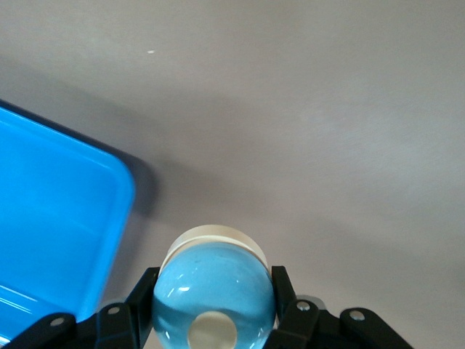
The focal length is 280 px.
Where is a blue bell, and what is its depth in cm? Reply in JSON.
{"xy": [214, 294], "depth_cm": 11.4}
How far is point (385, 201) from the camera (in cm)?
28.1
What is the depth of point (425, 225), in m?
0.281
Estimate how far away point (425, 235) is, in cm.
28.3
